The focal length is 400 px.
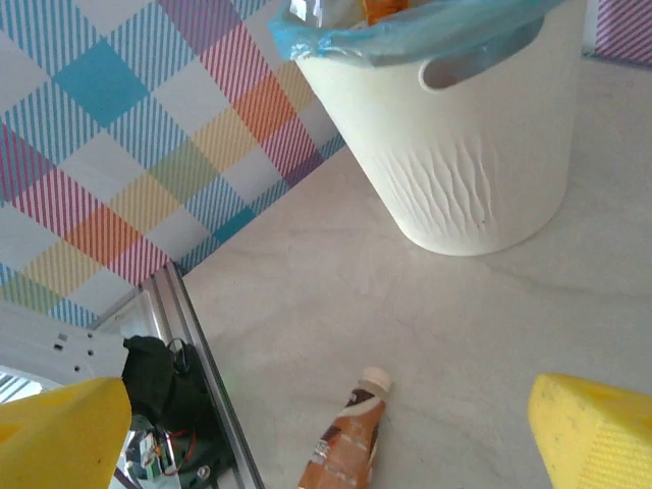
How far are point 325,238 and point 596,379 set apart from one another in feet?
1.23

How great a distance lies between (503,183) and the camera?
38.0cm

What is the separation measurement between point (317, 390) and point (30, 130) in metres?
0.52

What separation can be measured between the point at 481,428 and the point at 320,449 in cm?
15.2

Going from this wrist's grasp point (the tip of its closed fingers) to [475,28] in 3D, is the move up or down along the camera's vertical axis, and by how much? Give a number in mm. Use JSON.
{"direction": "up", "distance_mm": 175}

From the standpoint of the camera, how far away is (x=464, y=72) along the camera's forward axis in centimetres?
28.3

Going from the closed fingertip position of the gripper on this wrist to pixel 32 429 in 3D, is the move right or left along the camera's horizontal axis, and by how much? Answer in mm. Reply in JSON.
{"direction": "left", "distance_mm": 50}

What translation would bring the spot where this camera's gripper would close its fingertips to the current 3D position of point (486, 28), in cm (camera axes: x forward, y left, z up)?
(16.2, -10.5, 17.5)

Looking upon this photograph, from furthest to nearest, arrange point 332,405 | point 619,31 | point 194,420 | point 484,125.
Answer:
point 619,31
point 194,420
point 332,405
point 484,125

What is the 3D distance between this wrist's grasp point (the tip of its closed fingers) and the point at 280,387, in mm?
427

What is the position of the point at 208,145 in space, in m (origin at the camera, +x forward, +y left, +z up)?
(0.676, 0.191, 0.170)

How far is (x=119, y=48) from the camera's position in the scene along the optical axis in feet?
1.78

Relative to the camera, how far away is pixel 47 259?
2.122ft

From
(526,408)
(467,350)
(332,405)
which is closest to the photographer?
(526,408)

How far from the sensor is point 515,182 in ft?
1.26

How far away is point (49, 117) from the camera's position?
0.55m

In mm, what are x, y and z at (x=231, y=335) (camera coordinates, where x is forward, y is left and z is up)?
(578, 129, -130)

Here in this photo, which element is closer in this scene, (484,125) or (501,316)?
(484,125)

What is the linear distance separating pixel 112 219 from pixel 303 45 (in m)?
0.50

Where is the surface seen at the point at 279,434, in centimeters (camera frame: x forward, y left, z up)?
(45.7, 4.8, -21.6)

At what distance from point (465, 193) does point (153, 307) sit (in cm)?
55.5

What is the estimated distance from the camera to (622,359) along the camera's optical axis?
0.36 metres

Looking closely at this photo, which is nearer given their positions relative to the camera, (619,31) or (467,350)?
(467,350)

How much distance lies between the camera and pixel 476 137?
33.2cm

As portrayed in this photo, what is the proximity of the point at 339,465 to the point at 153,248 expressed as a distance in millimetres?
528

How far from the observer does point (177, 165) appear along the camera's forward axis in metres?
0.67

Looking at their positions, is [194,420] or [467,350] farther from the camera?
[194,420]
